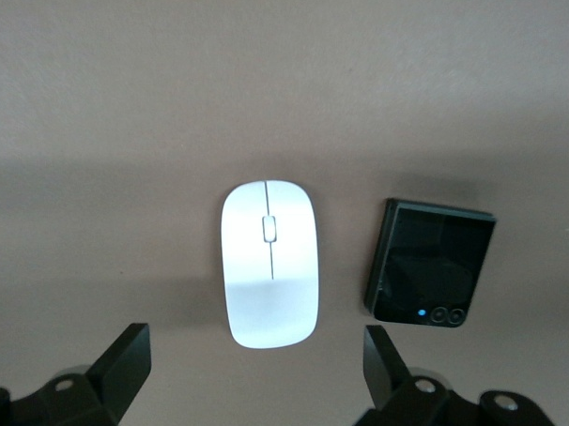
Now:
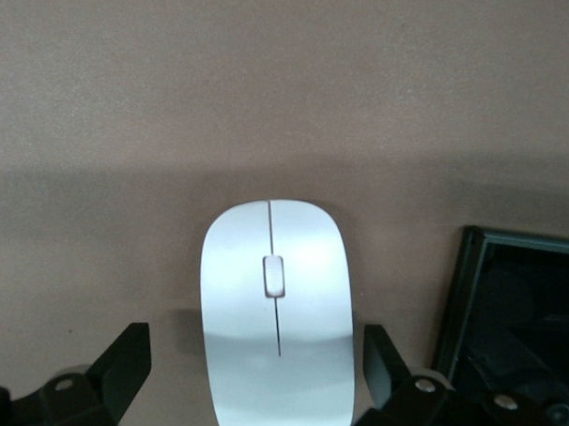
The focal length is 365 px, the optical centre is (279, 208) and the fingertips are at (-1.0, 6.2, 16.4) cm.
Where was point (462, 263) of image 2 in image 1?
[385, 222]
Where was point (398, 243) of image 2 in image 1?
[346, 209]
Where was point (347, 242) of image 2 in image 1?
[315, 208]
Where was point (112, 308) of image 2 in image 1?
[154, 254]
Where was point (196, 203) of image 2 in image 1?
[214, 182]
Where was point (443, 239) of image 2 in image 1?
[374, 207]
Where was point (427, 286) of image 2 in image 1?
[363, 238]
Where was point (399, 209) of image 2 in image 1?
[346, 187]
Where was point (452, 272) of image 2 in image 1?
[379, 229]
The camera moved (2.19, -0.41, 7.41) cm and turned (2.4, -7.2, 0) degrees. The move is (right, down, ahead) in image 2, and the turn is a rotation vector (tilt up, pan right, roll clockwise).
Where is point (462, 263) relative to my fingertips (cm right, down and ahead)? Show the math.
In image 1: (385, 222)
Lens distortion: small
With the camera's turn undone = (385, 222) rotated by (-2.4, 7.2, 0) degrees = (437, 238)
Shift in x = 437 - 462 = -25 px
Pixels from centre = 437 - 279 = 158 px
Depth = (focal length × move right - pixels from centre × move ahead) / shift = (365 × 2.19 - 158 × 7.41) / (-25) = (799.35 - 1170.78) / (-25) = -371.43 / (-25) = 14.9 cm
Right of the camera = (x - centre x) × depth / focal length = (462 - 279) × 14.9 / 365 = 7.5 cm
Down from the camera = (y - centre y) × depth / focal length = (263 - 208) × 14.9 / 365 = 2.2 cm
From the fingertips = (right, down, depth) - fingertips = (7.5, 2.2, 14.9) - (-1.0, 6.2, 16.4) = (8.5, -4.0, -1.5) cm
Between the fingers? no
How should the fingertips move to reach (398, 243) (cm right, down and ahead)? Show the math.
In image 1: (346, 209)
Lens distortion: small
With the camera's turn undone = (346, 209) rotated by (-2.4, 7.2, 0) degrees = (395, 225)
Shift in y = 225 - 243 = -18 px
Pixels from centre = 225 - 208 = 17 px
Depth = (focal length × move down - pixels from centre × move ahead) / shift = (365 × (-0.41) - 17 × 7.41) / (-18) = (-149.65 - 125.97) / (-18) = -275.62 / (-18) = 15.3 cm
Right of the camera = (x - centre x) × depth / focal length = (398 - 279) × 15.3 / 365 = 5.0 cm
Down from the camera = (y - centre y) × depth / focal length = (243 - 208) × 15.3 / 365 = 1.5 cm
From the fingertips = (right, down, depth) - fingertips = (5.0, 1.5, 15.3) - (-1.0, 6.2, 16.4) = (6.0, -4.7, -1.1) cm
Between the fingers? no
